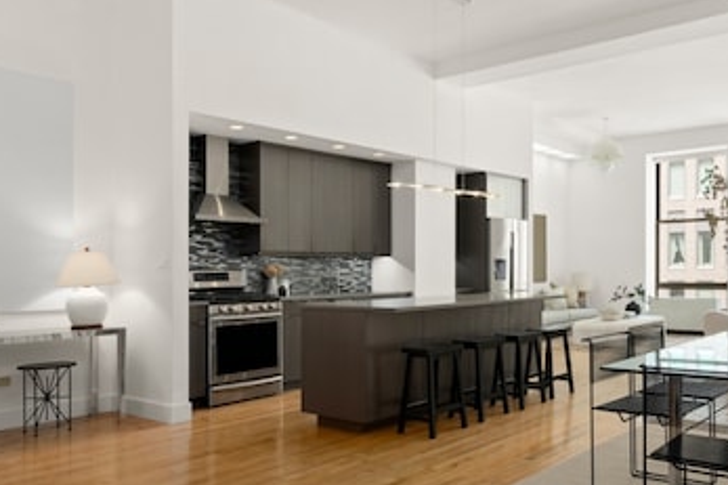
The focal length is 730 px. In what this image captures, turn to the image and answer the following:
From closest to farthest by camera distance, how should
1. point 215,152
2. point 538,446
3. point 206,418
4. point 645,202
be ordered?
point 538,446, point 206,418, point 215,152, point 645,202

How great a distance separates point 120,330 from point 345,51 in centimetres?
327

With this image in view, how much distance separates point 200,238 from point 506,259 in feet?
12.9

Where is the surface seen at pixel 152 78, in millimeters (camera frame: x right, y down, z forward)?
(-1607, -1260, 5942)

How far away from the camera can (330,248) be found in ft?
25.3

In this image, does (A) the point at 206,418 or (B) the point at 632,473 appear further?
(A) the point at 206,418

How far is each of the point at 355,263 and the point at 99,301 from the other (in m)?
3.14

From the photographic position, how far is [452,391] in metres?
5.73

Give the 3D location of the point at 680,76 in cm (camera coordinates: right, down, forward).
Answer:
(378, -198, 836)

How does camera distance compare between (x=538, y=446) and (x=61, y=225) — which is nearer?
(x=538, y=446)

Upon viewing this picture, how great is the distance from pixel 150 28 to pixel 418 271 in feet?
11.9

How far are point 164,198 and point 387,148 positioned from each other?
2.53 meters

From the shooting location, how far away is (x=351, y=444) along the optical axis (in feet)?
15.9

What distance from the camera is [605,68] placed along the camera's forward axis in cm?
810

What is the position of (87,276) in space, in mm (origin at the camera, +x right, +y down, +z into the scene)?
(-2027, 256, 5732)

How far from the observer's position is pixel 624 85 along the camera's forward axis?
8.82 meters

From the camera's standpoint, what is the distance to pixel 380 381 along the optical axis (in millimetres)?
5231

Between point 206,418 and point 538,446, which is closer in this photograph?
point 538,446

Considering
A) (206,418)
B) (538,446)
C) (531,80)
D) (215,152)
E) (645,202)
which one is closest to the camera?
(538,446)

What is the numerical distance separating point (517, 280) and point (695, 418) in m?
4.36

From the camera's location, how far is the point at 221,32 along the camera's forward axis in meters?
6.12

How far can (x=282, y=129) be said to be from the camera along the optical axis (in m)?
6.56

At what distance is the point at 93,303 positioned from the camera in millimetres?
5864
